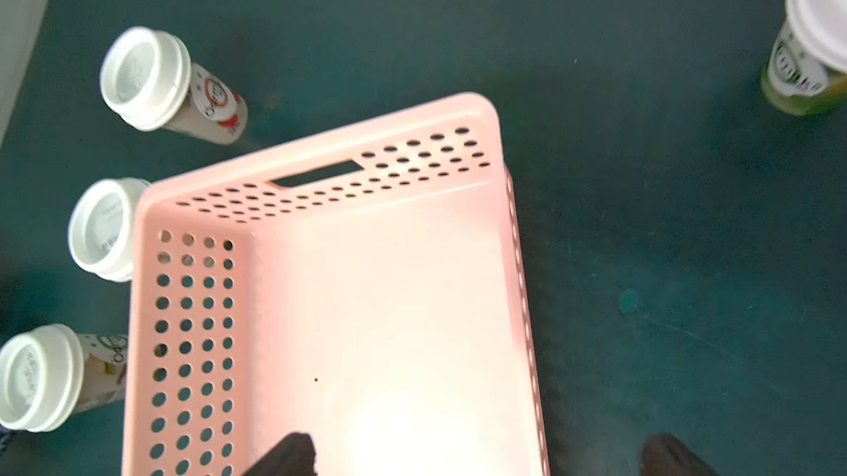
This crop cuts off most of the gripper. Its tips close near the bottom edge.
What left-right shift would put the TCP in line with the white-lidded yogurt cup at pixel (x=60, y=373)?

left: 304 millimeters

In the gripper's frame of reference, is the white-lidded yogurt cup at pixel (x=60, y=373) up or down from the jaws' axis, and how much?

down: 107 millimeters

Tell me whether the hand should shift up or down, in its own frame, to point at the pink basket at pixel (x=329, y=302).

down

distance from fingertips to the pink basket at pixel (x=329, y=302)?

about 231 millimeters

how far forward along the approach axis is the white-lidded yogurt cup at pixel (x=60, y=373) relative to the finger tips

about 135 millimeters

